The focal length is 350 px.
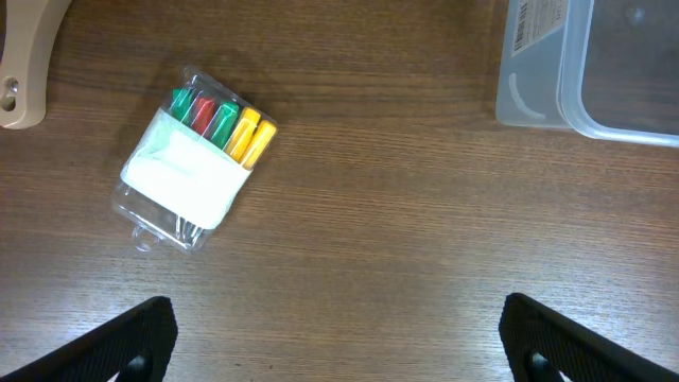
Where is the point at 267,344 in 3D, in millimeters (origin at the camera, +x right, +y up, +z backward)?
(-56, -118, -266)

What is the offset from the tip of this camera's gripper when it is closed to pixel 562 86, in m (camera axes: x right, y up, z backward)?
(0.099, 0.080, -0.056)

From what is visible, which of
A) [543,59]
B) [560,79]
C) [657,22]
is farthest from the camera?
[657,22]

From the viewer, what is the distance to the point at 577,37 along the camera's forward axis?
5.77 inches

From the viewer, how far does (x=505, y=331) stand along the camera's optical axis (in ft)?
0.307

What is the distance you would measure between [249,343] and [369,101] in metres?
0.204

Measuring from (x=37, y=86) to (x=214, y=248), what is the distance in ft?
0.539

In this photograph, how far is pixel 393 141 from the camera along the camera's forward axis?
0.246 metres

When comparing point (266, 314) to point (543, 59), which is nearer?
point (543, 59)

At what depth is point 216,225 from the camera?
23.8 cm

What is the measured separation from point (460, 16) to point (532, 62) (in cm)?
6.7

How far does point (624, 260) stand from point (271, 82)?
0.291 metres

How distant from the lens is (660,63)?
23.7 centimetres

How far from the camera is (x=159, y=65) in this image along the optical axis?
0.789ft

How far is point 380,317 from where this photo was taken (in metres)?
0.263

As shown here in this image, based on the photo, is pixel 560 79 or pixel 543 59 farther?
pixel 543 59

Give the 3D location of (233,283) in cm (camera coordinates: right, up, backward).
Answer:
(-8.1, -6.9, -26.0)

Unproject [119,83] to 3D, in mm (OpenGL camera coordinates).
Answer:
(-157, 77, -242)

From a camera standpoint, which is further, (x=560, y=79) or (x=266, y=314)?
(x=266, y=314)

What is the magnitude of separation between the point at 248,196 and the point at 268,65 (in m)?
0.094

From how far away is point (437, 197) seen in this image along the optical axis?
9.85 inches

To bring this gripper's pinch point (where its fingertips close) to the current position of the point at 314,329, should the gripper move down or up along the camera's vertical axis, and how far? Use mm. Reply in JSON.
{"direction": "down", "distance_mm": 72}

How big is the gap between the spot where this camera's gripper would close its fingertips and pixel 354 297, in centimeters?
17.2

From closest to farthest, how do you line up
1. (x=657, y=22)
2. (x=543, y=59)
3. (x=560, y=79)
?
(x=560, y=79), (x=543, y=59), (x=657, y=22)

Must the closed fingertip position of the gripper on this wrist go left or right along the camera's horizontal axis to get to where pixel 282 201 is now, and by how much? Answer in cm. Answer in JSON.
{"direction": "left", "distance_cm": 4.1}

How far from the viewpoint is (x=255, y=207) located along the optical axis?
0.252 m

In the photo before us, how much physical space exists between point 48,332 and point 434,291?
0.302 m
